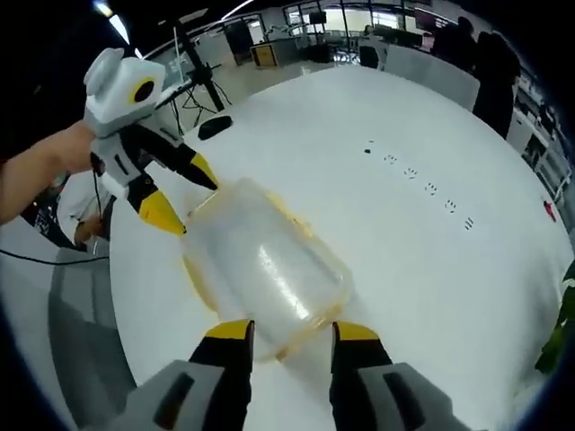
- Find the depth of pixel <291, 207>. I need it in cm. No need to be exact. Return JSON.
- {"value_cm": 26}
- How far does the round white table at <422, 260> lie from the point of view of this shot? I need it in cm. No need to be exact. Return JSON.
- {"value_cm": 19}
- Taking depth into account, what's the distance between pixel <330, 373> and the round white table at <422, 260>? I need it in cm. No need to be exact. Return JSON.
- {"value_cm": 17}
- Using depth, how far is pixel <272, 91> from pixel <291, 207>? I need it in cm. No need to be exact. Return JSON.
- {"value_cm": 51}
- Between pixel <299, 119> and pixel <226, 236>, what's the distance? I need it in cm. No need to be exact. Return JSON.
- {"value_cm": 30}
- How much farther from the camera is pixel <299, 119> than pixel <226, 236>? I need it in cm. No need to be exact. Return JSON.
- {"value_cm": 11}
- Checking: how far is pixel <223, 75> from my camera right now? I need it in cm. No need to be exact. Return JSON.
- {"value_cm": 345}
